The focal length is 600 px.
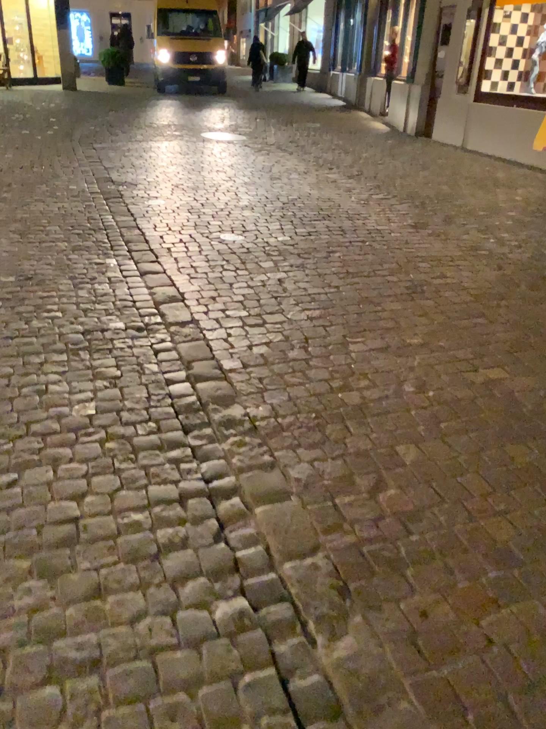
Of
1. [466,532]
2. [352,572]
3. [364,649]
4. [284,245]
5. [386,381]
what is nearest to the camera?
[364,649]

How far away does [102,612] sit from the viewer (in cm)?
150

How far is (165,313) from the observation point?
10.6 feet

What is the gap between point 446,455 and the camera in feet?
7.15

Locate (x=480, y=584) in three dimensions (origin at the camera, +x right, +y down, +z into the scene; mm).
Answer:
(574, 624, 1656)

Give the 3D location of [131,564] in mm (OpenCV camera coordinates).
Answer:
(-387, 569, 1653)

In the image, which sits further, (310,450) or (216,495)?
(310,450)

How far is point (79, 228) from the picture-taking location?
4566 mm

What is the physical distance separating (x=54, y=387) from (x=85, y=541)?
92 cm

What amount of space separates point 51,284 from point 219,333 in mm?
1174

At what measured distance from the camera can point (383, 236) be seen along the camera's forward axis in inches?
188

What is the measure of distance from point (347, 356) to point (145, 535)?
1.41 meters

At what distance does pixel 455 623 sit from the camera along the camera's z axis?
153 centimetres

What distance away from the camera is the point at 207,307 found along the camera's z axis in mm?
3318

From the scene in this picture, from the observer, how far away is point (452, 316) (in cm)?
336

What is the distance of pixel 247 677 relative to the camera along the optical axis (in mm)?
1378

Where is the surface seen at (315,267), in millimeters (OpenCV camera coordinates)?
(293, -593, 4020)

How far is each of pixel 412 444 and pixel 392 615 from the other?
79 centimetres

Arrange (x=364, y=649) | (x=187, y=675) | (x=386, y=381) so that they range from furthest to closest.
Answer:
(x=386, y=381)
(x=364, y=649)
(x=187, y=675)

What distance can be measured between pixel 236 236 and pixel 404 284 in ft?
4.69

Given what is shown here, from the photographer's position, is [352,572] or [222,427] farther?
[222,427]

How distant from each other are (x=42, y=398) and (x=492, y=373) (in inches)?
76.8

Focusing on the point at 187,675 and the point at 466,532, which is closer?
the point at 187,675
